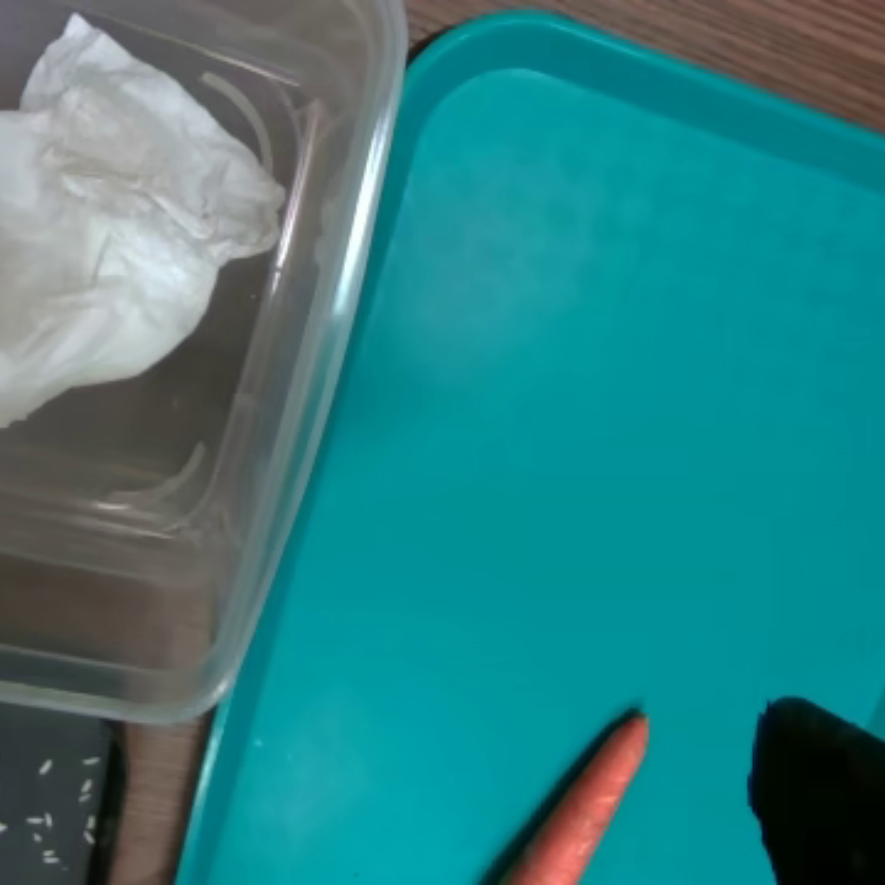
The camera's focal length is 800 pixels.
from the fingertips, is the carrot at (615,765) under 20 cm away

no

